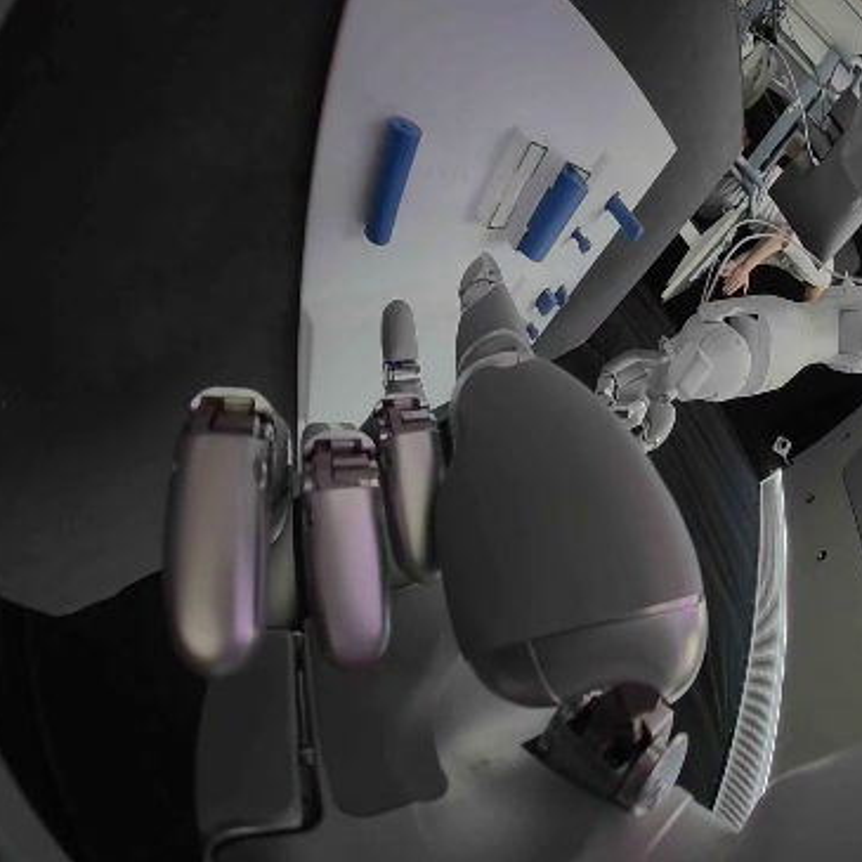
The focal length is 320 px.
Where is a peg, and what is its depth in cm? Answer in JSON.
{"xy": [393, 180], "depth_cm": 12.9}
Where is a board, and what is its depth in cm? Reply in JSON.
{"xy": [475, 62], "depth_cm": 11.8}
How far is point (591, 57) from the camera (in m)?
0.145
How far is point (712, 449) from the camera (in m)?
2.001
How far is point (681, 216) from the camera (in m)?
0.521
